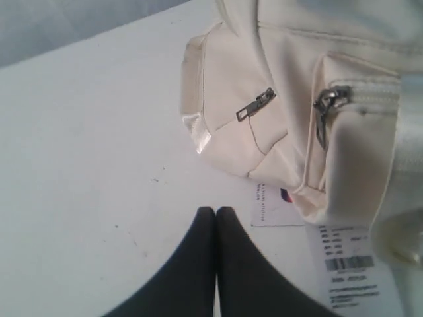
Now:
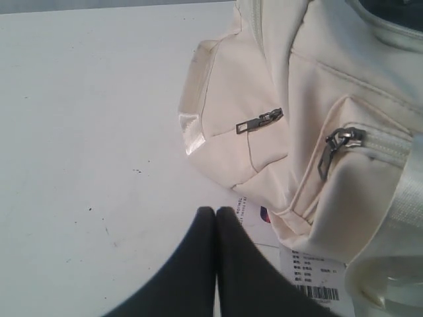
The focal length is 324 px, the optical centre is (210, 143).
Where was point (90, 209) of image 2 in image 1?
[116, 226]
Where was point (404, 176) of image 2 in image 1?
[400, 123]
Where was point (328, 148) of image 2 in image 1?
[318, 114]
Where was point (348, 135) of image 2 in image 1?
[333, 94]
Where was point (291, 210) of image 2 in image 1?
[305, 185]
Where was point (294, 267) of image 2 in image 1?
[323, 241]
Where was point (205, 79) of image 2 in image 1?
[200, 75]
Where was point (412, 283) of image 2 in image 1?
out of view
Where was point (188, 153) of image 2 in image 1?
[199, 152]
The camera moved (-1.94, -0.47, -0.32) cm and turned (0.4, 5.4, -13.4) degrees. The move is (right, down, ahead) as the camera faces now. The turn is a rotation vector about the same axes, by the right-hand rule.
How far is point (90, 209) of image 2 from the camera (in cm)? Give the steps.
Match in image 1: (116, 226)
Lens distortion: small
Corrected for the turn = (116, 226) rotated by (-0.4, -5.4, 13.4) degrees = (64, 203)
Disparity in x = 64 - 90 = -26 px
Pixels from centre = 64 - 210 = -146 px
Depth = (focal length · move right - pixels from centre · move ahead) / disparity = (324 · (-1.94) - (-146) · (-0.32)) / (-26) = (-628.56 - 46.72) / (-26) = -675.28 / (-26) = 26.0 cm
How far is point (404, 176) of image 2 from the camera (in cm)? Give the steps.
Match in image 1: (400, 123)
Lens distortion: small
Corrected for the turn = (400, 123) rotated by (-0.4, -5.4, 13.4) degrees = (360, 165)
Disparity in x = 360 - 404 = -44 px
Pixels from centre = 360 - 210 = 150 px
Depth = (focal length · move right - pixels from centre · move ahead) / disparity = (324 · (-1.94) - 150 · (-0.32)) / (-44) = (-628.56 - (-48)) / (-44) = -580.56 / (-44) = 13.2 cm
